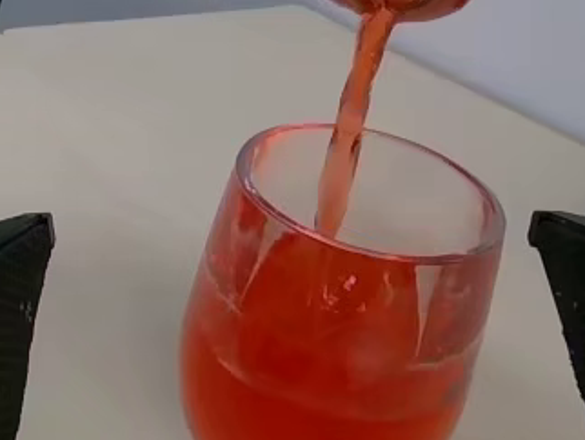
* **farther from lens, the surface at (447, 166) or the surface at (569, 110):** The surface at (569, 110).
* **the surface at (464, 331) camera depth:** 158 mm.
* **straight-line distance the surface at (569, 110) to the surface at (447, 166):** 562 mm.
